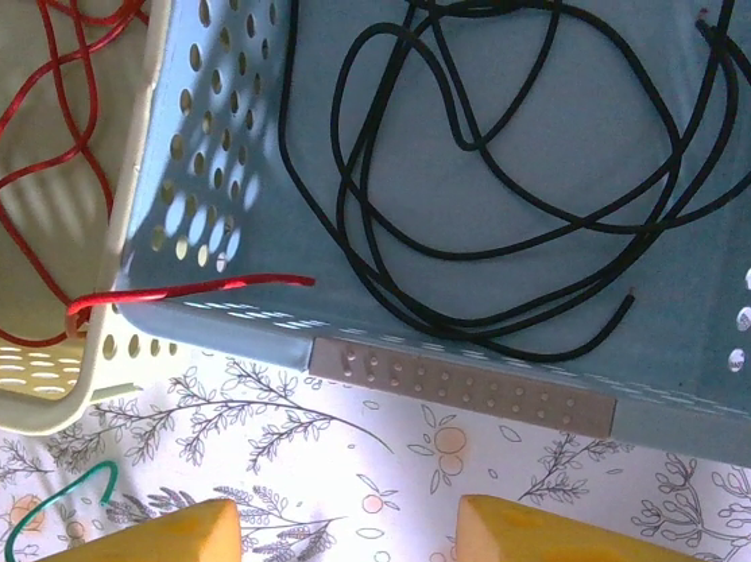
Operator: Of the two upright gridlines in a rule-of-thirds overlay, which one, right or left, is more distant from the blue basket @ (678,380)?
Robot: Left.
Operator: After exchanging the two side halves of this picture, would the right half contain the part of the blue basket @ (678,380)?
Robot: No.
